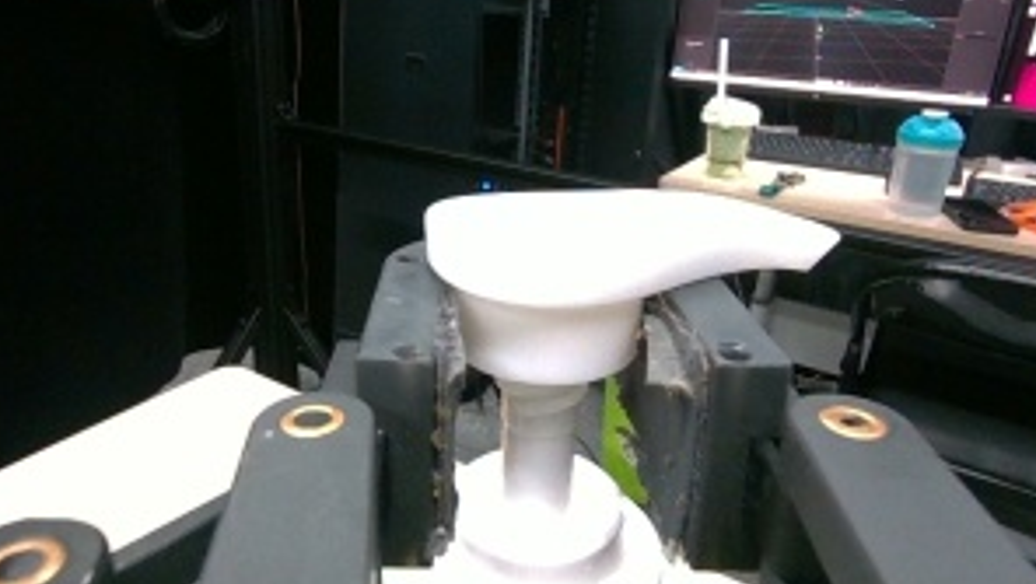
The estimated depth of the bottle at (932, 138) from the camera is 111.6 centimetres.
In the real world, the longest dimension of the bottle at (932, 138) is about 16.8 centimetres.
